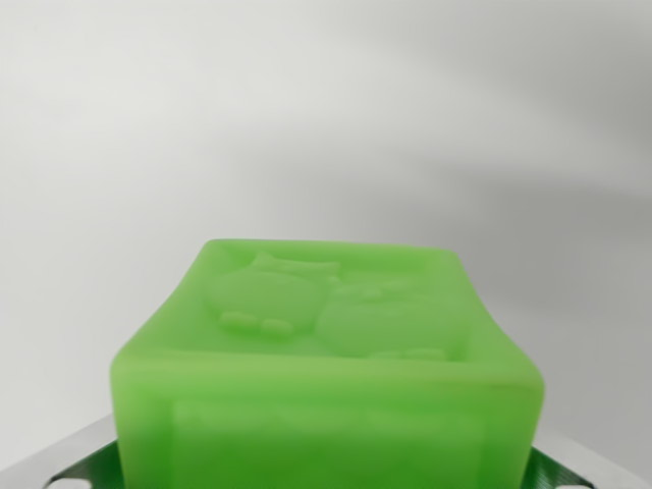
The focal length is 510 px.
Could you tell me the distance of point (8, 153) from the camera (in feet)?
0.775

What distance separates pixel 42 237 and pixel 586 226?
25.8cm

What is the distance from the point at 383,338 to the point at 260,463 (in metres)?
0.025

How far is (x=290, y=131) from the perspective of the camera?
234 mm

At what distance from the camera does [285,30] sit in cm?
22.1

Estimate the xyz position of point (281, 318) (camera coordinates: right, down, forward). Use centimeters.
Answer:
(-0.8, 1.1, 8.1)

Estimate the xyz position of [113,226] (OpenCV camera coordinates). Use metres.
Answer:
(-0.105, -0.009, 0.246)

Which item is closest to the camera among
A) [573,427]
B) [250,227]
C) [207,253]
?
[207,253]

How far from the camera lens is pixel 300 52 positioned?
0.735 feet

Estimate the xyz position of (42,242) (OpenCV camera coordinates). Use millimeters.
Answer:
(-140, -2, 248)

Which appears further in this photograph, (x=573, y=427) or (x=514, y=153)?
(x=573, y=427)

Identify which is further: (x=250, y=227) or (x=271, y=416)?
(x=250, y=227)

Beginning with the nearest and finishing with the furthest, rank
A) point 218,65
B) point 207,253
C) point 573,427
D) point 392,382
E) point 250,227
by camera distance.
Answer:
point 392,382 < point 207,253 < point 218,65 < point 250,227 < point 573,427

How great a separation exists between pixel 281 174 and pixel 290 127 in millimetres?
22

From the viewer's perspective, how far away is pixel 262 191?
9.50 inches

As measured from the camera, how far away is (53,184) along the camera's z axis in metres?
0.240

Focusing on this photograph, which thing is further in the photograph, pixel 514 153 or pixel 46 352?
pixel 46 352

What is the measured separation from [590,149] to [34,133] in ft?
0.823

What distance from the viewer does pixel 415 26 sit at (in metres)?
0.221

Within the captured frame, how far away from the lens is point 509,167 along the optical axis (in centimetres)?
23.8

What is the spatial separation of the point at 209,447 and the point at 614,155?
0.229 meters

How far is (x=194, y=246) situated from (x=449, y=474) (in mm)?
196

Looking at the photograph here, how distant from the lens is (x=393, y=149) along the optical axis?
23.6 centimetres
